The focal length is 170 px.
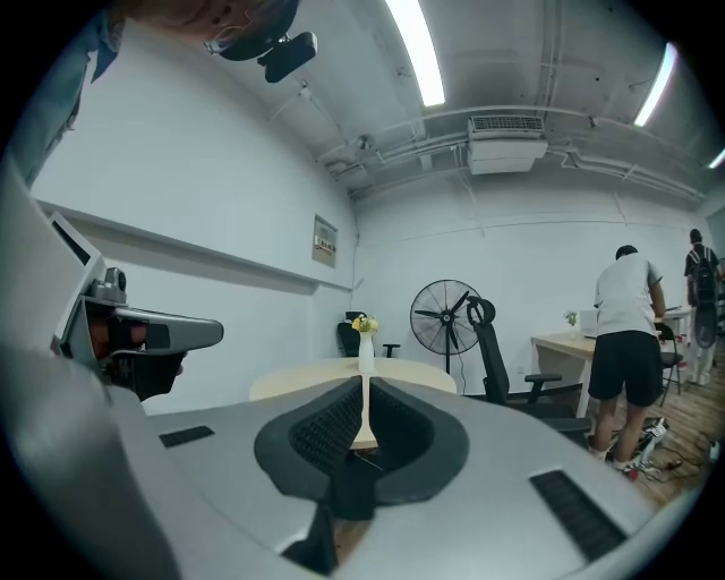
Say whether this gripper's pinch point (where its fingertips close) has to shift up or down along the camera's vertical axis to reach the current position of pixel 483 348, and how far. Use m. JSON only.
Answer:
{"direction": "down", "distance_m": 0.224}

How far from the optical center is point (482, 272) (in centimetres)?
193.1

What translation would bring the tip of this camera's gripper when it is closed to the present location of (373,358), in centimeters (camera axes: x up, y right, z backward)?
(-38.4, 4.4, -89.0)

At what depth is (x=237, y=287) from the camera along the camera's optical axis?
3.784 ft

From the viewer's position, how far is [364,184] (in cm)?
253.1

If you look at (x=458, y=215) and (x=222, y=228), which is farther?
(x=458, y=215)

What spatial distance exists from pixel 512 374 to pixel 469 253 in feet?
5.373

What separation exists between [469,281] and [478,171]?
5.142 feet

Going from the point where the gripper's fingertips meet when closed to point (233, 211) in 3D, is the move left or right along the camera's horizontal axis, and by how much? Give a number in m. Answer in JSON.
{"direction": "left", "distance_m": 0.963}

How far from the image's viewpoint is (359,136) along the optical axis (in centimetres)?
153.1

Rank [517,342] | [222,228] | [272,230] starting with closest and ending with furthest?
[222,228]
[272,230]
[517,342]

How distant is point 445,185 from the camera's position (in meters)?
2.251

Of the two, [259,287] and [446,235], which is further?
[446,235]

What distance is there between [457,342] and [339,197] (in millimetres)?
2502

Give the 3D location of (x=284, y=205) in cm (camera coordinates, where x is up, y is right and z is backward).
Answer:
(78.5, -79.0, -145.4)

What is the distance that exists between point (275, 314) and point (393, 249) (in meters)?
1.790

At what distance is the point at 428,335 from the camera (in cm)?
181.8

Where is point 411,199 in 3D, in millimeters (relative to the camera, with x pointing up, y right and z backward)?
(1368, 698, -2455)

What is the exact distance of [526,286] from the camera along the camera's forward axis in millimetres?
1662

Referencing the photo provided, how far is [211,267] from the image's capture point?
0.968 m

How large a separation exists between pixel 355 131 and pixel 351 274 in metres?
1.890

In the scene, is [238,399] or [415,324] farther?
[415,324]

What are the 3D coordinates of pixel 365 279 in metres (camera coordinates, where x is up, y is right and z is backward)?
(0.121, -0.028, -2.581)

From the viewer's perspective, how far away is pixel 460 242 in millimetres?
2092

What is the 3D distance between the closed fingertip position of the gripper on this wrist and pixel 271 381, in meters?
0.933

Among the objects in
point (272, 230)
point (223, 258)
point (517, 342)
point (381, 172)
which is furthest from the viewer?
point (381, 172)

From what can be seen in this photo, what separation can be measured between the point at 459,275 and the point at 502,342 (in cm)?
99.8
